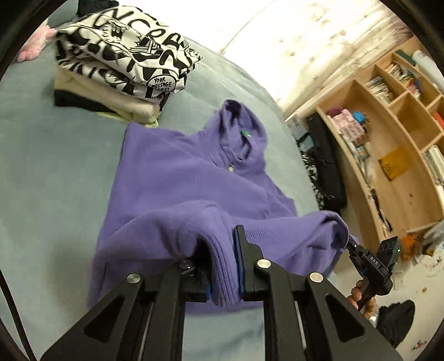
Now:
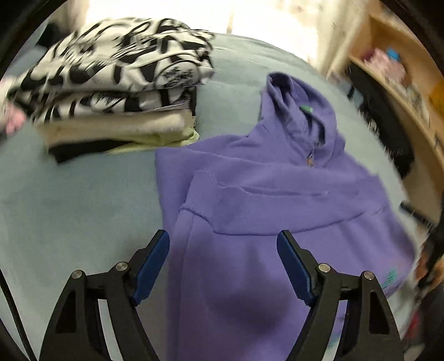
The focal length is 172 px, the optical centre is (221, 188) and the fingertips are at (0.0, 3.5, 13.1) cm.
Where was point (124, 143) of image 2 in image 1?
[110, 111]
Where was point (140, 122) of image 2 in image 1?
[128, 101]
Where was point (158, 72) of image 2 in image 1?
[152, 76]
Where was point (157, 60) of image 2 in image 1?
[155, 68]
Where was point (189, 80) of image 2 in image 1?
[167, 87]
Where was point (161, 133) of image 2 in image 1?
[136, 114]
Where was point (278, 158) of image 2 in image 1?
[204, 156]
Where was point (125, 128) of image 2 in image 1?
[117, 101]
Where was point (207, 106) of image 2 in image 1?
[171, 107]
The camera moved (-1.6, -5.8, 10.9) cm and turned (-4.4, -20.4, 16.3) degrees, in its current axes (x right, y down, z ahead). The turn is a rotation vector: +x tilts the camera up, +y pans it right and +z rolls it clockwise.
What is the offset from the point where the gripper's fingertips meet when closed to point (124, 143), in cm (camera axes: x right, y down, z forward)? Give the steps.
Match in image 1: (110, 111)
Lens distortion: too large to triangulate
Estimated depth ~ 22.1 cm
Right of the camera ~ -14.4 cm
Down from the camera ~ -6.8 cm
From the fingertips = (right, down, depth) - fingertips = (-14.4, -6.8, 22.1) - (0.0, 3.5, 13.1) = (-14.4, -10.3, 9.0) cm
Between the fingers? no
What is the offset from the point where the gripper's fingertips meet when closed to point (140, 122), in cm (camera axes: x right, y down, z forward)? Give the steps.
Match in image 1: (128, 101)
Lens distortion: too large to triangulate
Estimated depth ~ 18.7 cm
Right of the camera ~ -10.2 cm
Down from the camera ~ -8.4 cm
From the fingertips = (right, down, depth) - fingertips = (-10.2, -8.4, 18.7) - (0.0, 3.5, 13.1) = (-10.2, -11.9, 5.6) cm
Between the fingers? no
